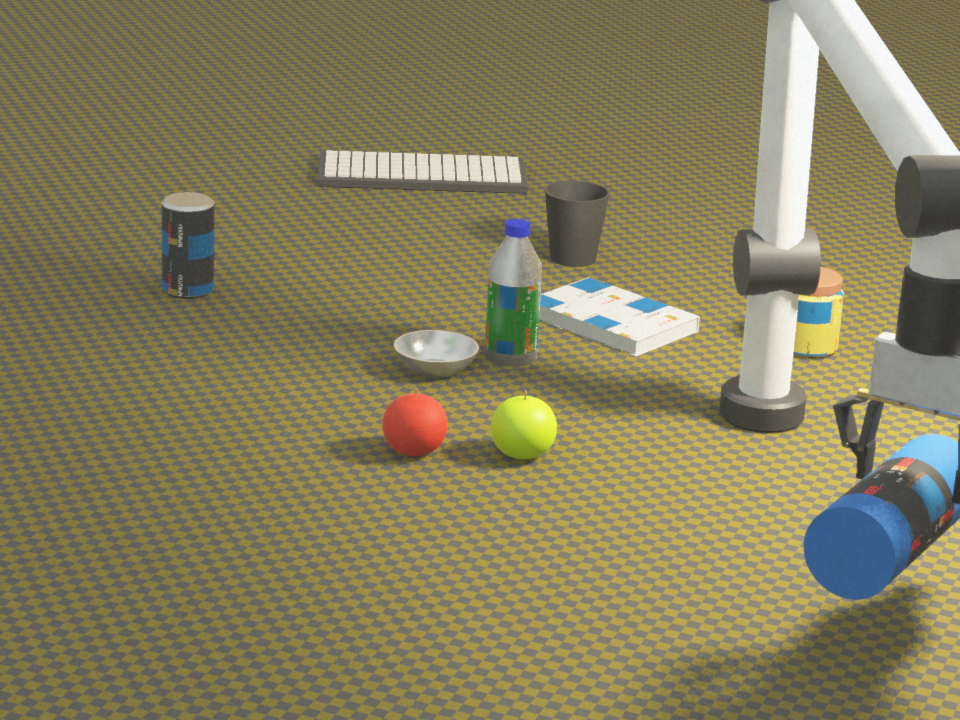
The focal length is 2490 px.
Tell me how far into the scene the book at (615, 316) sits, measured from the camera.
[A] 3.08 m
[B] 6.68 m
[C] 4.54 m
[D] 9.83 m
A
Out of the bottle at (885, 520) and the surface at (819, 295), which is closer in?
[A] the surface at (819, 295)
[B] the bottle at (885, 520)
B
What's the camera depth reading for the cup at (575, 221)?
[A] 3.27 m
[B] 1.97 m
A
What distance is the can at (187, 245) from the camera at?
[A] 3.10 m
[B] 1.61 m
A
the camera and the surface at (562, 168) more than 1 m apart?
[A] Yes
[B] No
A
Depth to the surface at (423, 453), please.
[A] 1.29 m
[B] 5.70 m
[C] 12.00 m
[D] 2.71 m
D
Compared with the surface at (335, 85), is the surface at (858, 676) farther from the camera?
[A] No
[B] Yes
A
